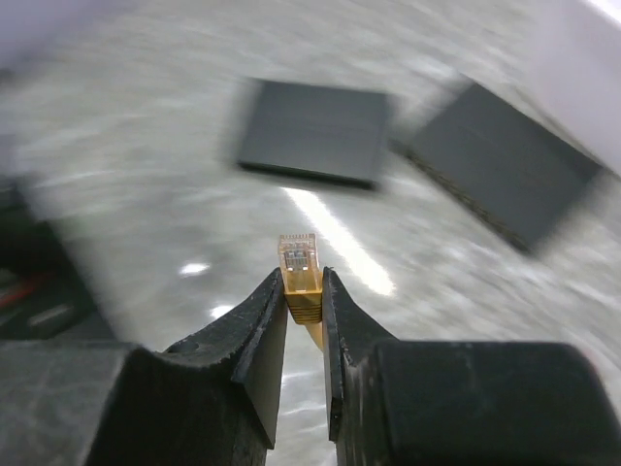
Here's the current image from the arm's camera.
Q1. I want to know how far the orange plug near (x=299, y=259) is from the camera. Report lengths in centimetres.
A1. 11.8

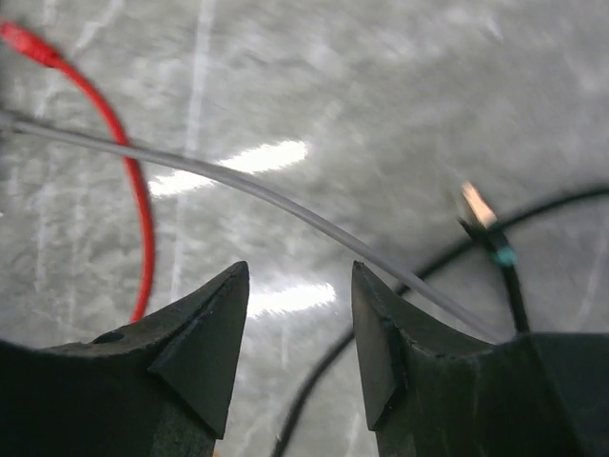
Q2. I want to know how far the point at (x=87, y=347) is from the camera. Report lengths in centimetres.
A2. 6.8

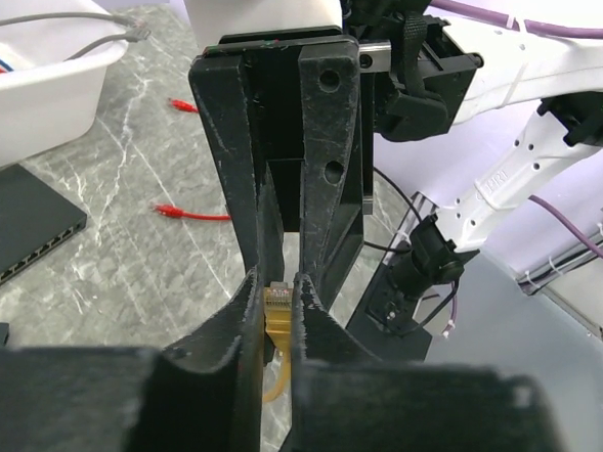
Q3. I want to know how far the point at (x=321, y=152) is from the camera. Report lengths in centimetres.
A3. 15.3

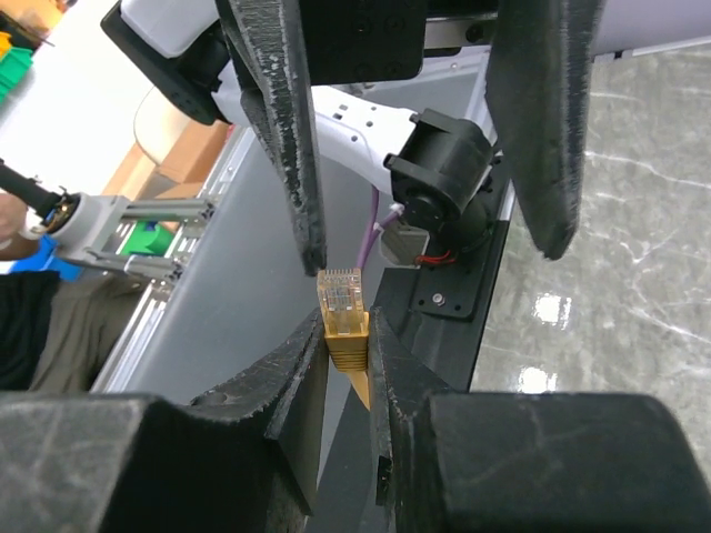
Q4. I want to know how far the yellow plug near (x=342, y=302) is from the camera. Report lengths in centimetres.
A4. 11.7

